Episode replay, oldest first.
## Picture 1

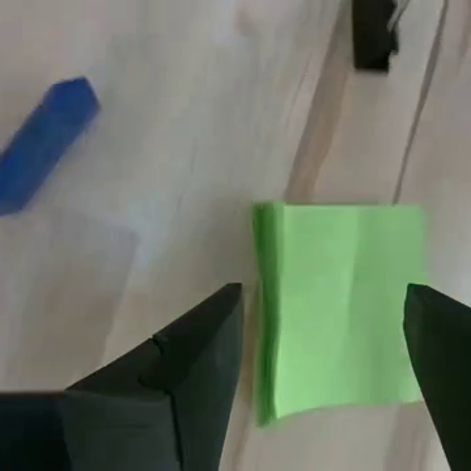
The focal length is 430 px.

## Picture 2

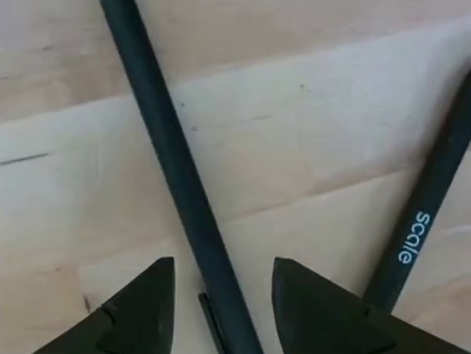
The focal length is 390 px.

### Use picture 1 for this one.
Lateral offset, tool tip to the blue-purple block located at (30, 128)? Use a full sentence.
The TCP must translate sideways to align with the blue-purple block located at (30, 128), by 8.7 cm left.

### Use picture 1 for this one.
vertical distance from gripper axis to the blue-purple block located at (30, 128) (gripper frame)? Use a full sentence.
In the end effector frame, the vertical misalignment between the approach axis and the blue-purple block located at (30, 128) is 4.1 cm up.

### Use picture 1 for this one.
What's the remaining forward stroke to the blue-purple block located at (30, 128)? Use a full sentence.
The approach-axis offset between the TCP and the blue-purple block located at (30, 128) is 2.9 cm.

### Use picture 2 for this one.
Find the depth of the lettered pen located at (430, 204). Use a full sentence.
The lettered pen located at (430, 204) is at a depth of 12.9 cm.

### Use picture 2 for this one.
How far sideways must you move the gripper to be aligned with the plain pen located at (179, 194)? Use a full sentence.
Relative to the jaws, the side-to-side position of the plain pen located at (179, 194) is 1.5 cm left.

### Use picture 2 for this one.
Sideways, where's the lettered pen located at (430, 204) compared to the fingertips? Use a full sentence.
The side offset from the fingertips to the lettered pen located at (430, 204) works out to 6.9 cm right.

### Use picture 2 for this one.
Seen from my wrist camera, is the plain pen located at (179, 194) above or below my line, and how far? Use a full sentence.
The vertical component of the plain pen located at (179, 194)'s offset from the gripper axis, in the wrist image, is 2.0 cm up.

